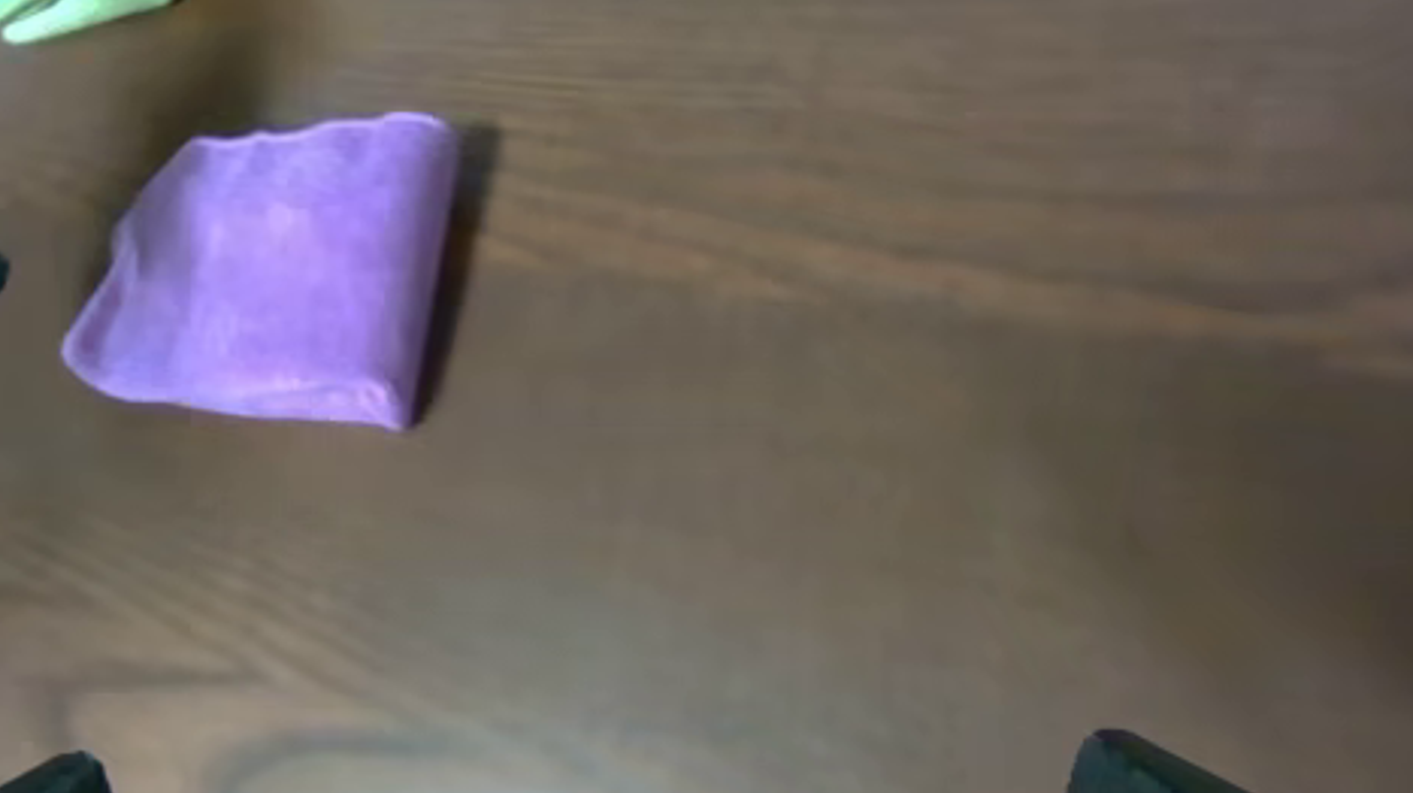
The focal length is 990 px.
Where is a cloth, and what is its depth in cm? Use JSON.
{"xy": [258, 310], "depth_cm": 38.2}
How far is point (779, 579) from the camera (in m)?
0.31
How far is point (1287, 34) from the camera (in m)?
0.31
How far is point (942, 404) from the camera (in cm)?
30.8
